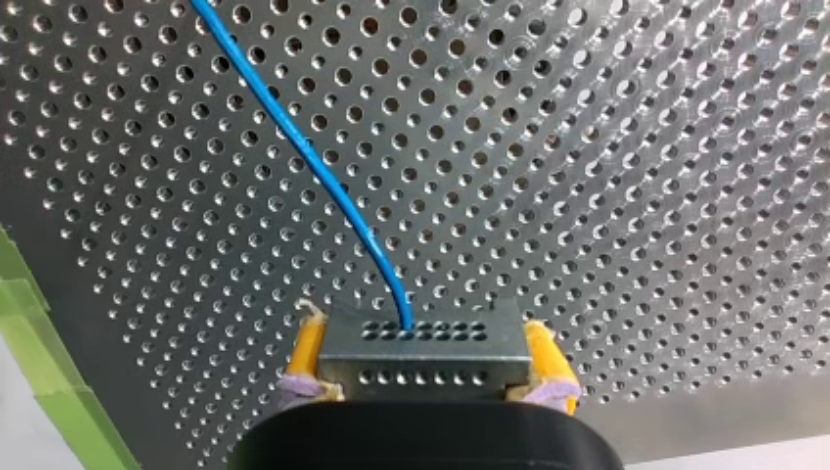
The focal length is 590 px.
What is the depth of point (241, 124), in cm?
32.0
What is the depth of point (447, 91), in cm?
30.9
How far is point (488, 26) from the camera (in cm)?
29.3
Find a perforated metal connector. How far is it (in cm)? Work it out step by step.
Location: (453, 359)
Endpoints: (321, 354), (527, 349)
Size in pixels = √((527 - 321)² + (354 - 349)²) = 206 px
Physical size ≈ 4.0 cm
Depth = focal length × physical size / size in pixels = 590 × 4.0 / 206 = 11.5 cm
